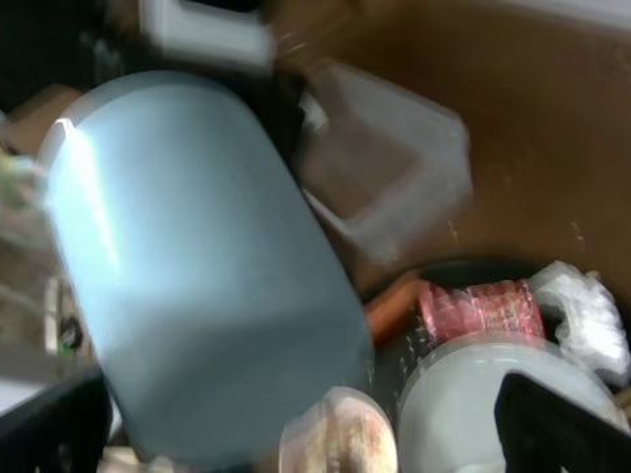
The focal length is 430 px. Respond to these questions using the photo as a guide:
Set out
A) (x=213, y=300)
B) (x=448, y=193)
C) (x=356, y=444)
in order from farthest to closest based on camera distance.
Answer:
1. (x=448, y=193)
2. (x=356, y=444)
3. (x=213, y=300)

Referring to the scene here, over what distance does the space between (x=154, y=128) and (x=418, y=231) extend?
0.480 metres

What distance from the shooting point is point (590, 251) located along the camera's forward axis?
0.453 meters

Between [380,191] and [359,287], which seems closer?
[359,287]

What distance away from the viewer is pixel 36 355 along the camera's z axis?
35.7 cm

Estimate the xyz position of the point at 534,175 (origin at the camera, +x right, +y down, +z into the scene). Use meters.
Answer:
(0.268, -0.075, 0.532)

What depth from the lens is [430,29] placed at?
0.802 m

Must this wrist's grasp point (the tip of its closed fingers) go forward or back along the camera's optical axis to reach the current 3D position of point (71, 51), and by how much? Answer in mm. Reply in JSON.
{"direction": "forward", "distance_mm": 108}

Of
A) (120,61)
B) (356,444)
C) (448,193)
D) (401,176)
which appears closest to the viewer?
(120,61)

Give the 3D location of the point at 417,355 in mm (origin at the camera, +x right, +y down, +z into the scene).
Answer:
(110, 129, 468)

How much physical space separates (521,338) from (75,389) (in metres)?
0.425

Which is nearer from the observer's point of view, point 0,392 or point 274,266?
point 274,266

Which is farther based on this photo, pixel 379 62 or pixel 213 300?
pixel 379 62

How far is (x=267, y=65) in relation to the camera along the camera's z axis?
0.186 metres

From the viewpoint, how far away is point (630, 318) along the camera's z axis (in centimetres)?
38.7

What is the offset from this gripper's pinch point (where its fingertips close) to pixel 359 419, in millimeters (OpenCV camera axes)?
(49, 152, 340)

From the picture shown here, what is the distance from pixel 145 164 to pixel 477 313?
0.420 metres

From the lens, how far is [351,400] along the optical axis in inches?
17.43

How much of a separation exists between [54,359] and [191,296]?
0.364 m

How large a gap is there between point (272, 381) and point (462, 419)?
15.12 inches

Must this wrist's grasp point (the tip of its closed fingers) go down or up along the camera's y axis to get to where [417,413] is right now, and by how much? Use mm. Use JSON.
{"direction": "down", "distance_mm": 140}

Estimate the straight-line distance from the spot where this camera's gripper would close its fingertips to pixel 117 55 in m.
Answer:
0.145

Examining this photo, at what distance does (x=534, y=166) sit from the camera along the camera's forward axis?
0.539 metres

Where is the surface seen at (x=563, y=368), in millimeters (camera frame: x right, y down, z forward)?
(221, 118, 389)

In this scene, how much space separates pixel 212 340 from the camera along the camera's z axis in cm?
8.3

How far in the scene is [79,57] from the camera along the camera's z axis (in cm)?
20.5

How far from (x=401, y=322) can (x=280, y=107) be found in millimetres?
372
